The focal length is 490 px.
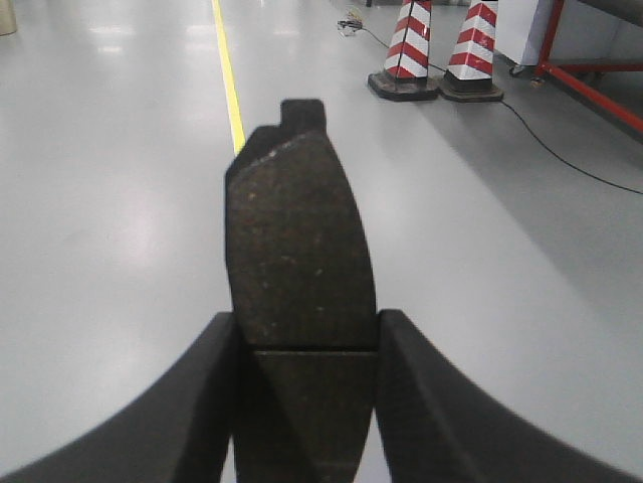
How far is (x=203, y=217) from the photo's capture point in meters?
1.808

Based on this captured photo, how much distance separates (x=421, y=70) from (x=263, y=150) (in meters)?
2.919

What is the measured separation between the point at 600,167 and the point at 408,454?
2.583 metres

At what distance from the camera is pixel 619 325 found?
1489mm

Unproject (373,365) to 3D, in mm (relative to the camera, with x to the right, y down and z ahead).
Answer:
(16, 36, 122)

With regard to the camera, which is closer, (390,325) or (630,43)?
(390,325)

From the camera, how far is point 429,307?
1507 mm

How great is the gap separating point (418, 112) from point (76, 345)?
6.762 feet

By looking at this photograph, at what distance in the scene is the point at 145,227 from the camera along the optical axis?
1749mm

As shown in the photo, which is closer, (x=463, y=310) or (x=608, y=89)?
(x=463, y=310)

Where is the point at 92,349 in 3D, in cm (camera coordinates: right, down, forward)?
(-57.2, 34.0, 131.7)

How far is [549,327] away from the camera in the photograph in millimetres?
1470

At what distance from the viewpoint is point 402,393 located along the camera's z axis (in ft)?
0.326

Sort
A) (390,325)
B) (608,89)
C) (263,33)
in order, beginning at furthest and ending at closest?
1. (263,33)
2. (608,89)
3. (390,325)

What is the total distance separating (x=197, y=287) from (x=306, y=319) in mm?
1451

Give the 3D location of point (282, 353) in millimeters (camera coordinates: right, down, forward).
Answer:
(-6, 32, 121)

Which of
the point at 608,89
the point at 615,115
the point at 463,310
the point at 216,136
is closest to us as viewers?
the point at 463,310

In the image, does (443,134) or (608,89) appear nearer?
(443,134)

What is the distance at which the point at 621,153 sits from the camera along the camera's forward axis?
241.2 centimetres

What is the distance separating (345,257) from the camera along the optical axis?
0.118m

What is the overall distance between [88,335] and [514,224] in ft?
4.954

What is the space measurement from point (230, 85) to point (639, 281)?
2.205 metres

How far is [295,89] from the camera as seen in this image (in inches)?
113.65
